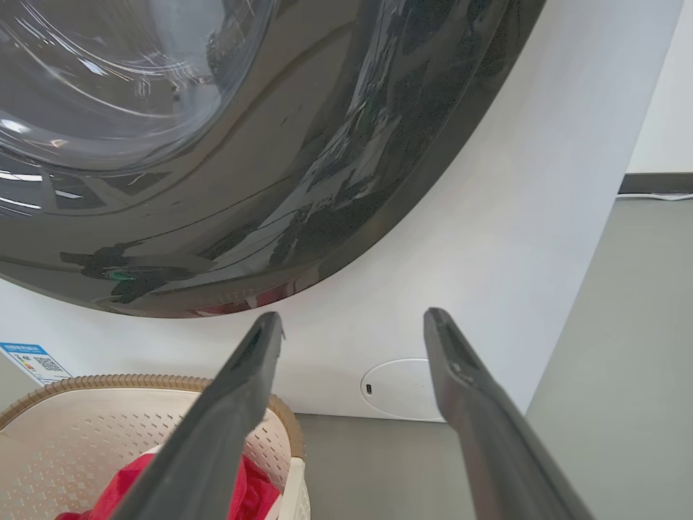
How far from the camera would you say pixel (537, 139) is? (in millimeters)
Around 207 millimeters

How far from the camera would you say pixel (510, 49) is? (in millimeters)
Around 151 millimeters

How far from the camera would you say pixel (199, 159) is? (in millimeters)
Around 217 millimeters

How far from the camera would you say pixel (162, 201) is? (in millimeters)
Around 229 millimeters

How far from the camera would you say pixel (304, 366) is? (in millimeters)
Around 366 millimeters

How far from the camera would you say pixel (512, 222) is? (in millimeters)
Around 243 millimeters

